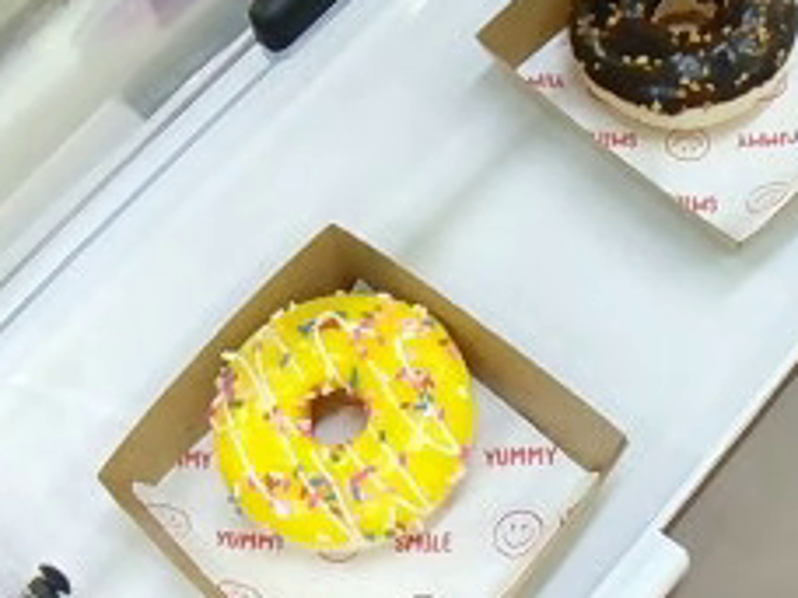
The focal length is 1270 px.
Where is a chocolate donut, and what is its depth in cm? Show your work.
Pixel: (680, 19)
Endpoints: (572, 26), (796, 26)
Size in the image = 796 - 572 = 224 px
Actual size ≈ 9.0 cm
Distance = focal length · actual size / size in the image = 1270 · 9.0 / 224 = 51.0 cm
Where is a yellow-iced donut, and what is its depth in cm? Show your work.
Pixel: (376, 358)
Endpoints: (215, 423), (470, 423)
Size in the image = 470 - 215 = 255 px
Actual size ≈ 9.0 cm
Distance = focal length · actual size / size in the image = 1270 · 9.0 / 255 = 44.8 cm
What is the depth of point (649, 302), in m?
0.47
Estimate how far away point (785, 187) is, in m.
0.49
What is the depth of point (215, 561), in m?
0.43
